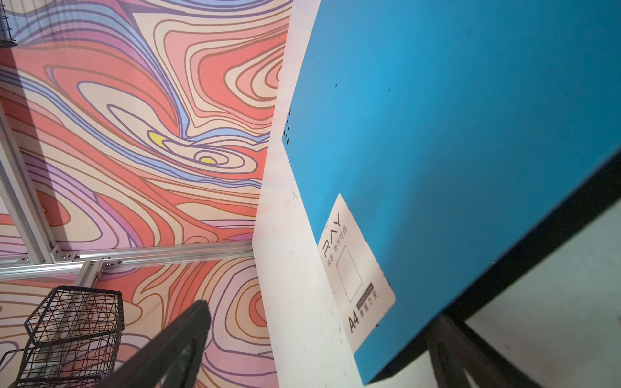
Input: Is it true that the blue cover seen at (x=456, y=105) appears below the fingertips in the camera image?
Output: no
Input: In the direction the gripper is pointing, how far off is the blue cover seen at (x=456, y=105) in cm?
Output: about 2.1 cm
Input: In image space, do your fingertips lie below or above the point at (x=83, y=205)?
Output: below
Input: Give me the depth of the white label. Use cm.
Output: about 13.1 cm
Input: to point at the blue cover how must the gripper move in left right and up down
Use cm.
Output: right by 5.3 cm / up by 7.8 cm
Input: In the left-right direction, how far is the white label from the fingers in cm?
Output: right by 3.2 cm
